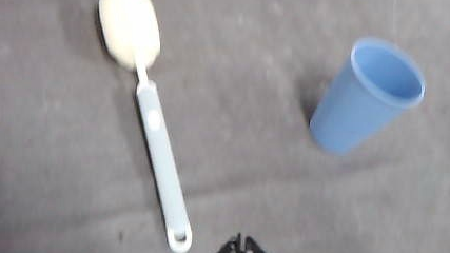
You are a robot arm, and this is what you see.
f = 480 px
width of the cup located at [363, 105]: 7.0 cm.
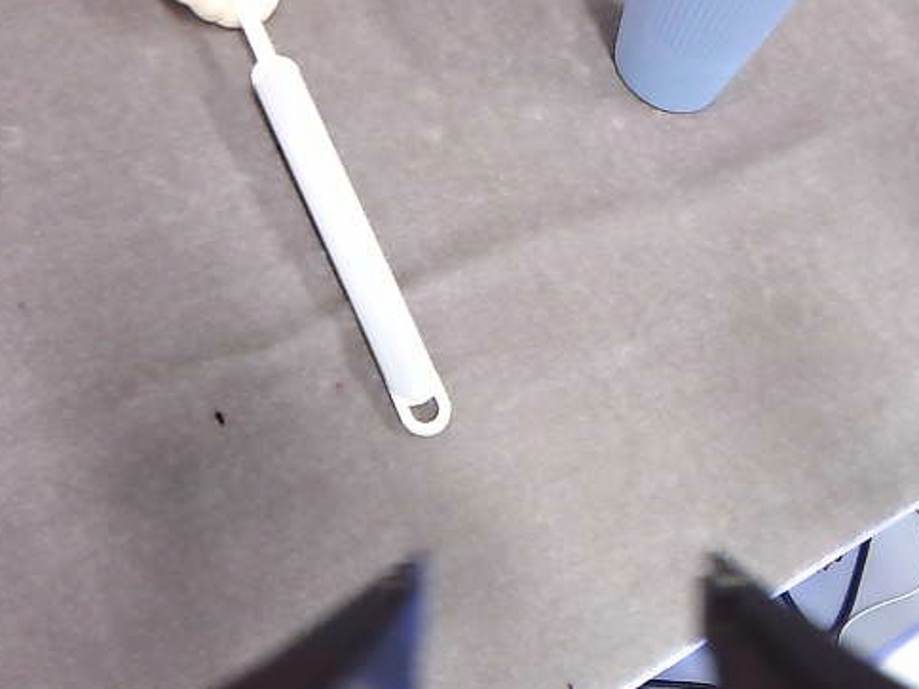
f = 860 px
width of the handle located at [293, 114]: 1.9 cm.
